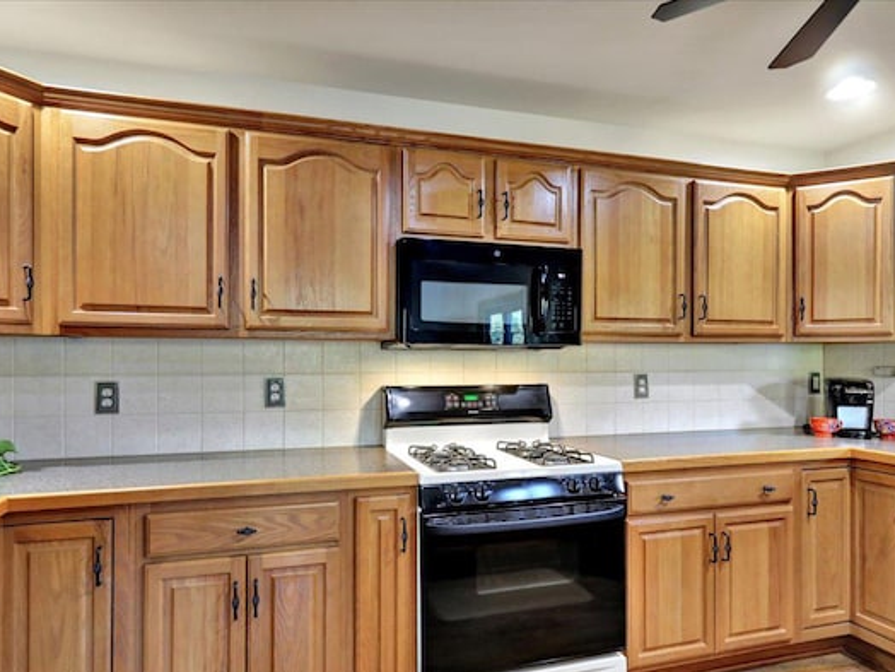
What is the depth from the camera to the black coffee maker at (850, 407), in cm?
297.1
